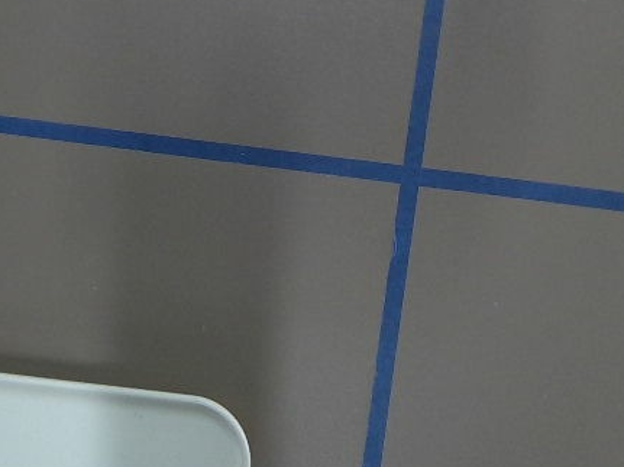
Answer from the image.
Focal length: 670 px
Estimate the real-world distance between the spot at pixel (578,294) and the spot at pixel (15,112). 32.7 cm
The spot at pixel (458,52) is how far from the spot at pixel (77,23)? 21.2 cm
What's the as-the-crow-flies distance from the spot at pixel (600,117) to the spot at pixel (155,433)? 29.6 cm
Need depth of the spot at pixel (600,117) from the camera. 36.3 cm
